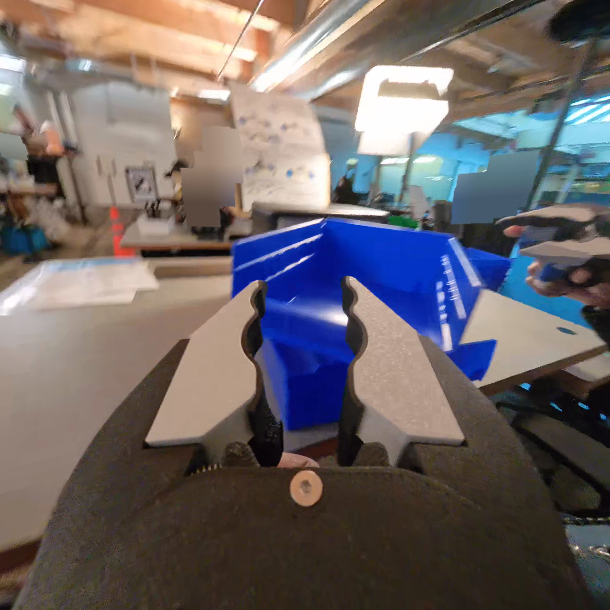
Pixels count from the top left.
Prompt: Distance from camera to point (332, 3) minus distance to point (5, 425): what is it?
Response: 2.38 m more distance.

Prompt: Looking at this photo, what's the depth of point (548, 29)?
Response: Around 1.29 m.

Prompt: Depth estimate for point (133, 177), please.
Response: I'd say 2.57 m.

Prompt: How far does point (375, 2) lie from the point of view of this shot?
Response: The depth is 2.84 m.

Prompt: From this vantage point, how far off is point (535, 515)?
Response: Roughly 0.05 m from the viewpoint.

